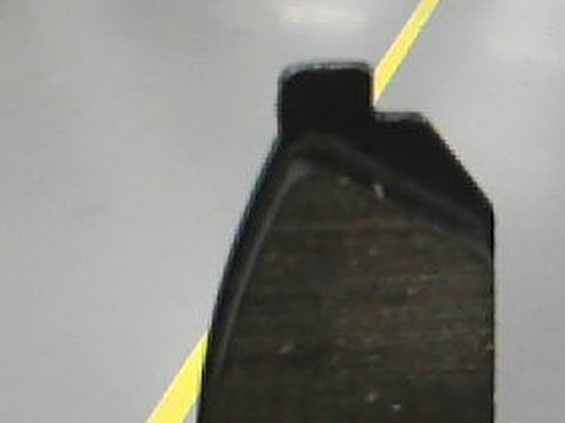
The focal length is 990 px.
Which has the larger depth value, the point at (x=144, y=272) or the point at (x=168, y=156)?
Answer:
I'd go with the point at (x=168, y=156).
What is the distance between the camera and the point at (x=470, y=2) in m?
Answer:
The depth is 3.40 metres.
Which of the two, the point at (x=88, y=370) or the point at (x=0, y=52), is further from the camera?
Answer:
The point at (x=0, y=52) is deeper.
